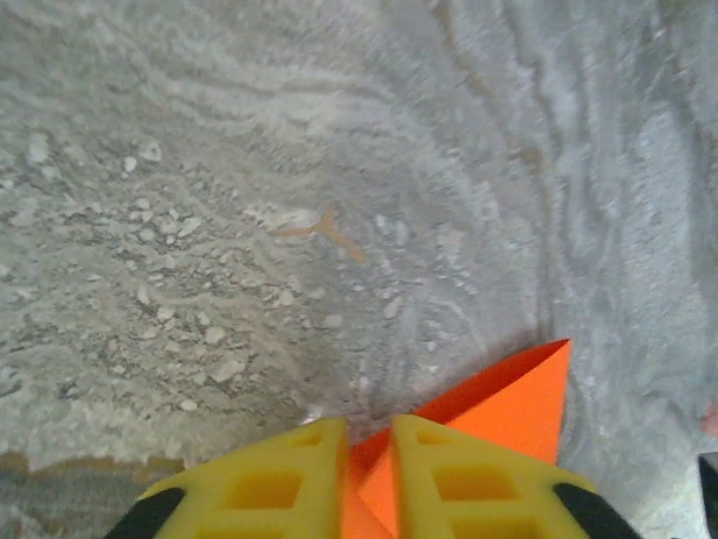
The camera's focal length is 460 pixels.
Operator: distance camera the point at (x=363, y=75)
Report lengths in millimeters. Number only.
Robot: 85
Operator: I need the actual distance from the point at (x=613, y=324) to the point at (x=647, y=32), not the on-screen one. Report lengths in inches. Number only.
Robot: 3.9
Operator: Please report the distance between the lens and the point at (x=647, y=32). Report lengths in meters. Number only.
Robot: 0.136
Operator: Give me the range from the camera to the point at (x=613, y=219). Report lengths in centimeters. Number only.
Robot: 15.2
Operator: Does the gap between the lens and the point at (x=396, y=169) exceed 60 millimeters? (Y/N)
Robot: Y.
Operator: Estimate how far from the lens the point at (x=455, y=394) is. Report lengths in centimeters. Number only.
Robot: 12.1
